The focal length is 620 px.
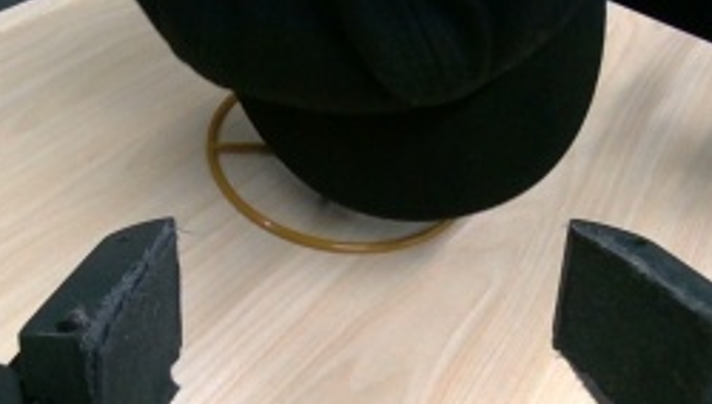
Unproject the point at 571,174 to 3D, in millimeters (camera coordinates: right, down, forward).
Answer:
(130, -16, 384)

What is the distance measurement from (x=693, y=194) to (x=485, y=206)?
18.0cm

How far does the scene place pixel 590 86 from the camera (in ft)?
0.932

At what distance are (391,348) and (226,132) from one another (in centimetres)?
16.6

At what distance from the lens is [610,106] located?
1.444 feet

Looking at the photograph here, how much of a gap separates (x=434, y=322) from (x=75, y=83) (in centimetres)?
26.3

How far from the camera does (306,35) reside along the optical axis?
0.205m

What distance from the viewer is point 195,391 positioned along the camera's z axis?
25.4 centimetres

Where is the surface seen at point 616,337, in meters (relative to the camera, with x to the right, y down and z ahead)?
(0.037, 0.019, 0.089)

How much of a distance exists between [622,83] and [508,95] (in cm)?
24.7

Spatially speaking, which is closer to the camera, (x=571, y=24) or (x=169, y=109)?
(x=571, y=24)

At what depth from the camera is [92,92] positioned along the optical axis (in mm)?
375

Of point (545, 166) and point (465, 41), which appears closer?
point (465, 41)

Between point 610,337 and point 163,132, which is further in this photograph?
point 163,132

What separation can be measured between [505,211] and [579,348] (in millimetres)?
261

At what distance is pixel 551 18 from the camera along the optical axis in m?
0.221

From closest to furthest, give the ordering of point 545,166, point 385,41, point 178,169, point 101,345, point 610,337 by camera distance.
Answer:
point 101,345
point 610,337
point 385,41
point 545,166
point 178,169

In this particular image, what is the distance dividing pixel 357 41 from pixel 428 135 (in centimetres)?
6.9

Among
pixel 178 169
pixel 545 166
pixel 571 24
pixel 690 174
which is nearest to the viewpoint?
pixel 571 24

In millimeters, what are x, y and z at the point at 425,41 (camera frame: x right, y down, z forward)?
(23, -53, 207)

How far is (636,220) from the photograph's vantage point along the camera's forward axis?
1.200ft

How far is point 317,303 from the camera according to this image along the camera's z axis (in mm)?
294

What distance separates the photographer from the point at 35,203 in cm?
30.9
